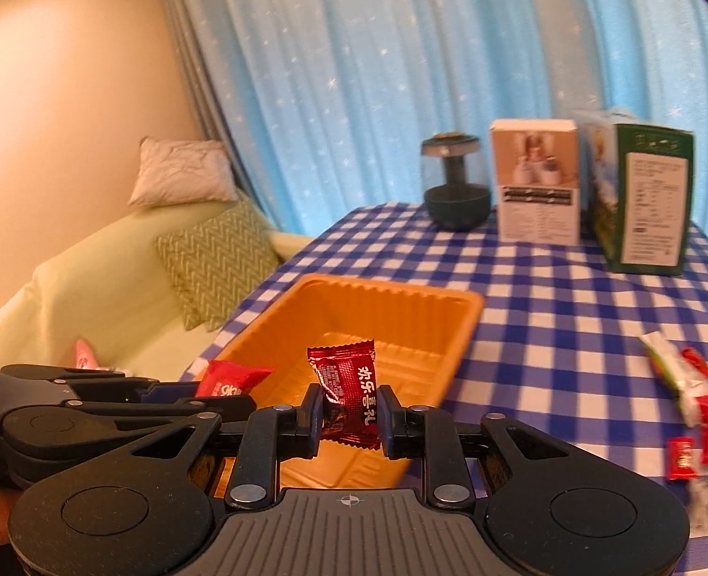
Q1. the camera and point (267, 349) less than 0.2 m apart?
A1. No.

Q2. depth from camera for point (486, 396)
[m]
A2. 0.283 m.

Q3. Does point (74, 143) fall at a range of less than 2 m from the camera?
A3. Yes.

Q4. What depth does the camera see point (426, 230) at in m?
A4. 0.617 m.

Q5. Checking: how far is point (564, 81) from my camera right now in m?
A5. 0.477 m.

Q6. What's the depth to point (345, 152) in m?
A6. 1.026 m.

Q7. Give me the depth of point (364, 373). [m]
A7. 0.139 m.

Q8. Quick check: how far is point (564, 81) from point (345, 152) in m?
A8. 0.691 m.

